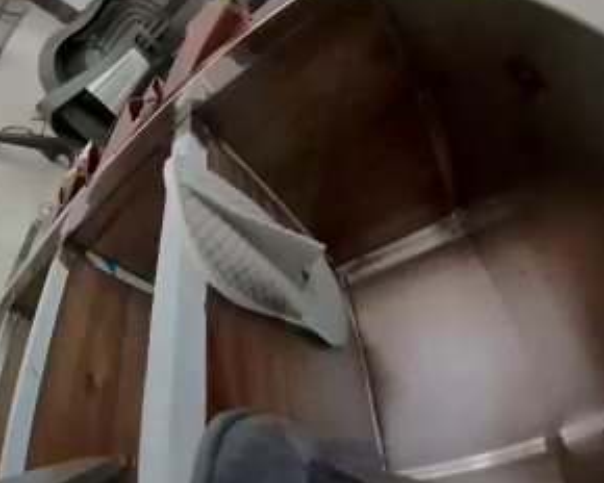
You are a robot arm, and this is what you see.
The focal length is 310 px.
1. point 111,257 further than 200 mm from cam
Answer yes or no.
yes
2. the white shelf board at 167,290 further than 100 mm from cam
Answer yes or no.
yes
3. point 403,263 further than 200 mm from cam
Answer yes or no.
yes
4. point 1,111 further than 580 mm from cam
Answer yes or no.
yes
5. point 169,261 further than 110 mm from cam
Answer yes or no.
yes
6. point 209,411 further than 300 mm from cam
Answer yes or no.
no
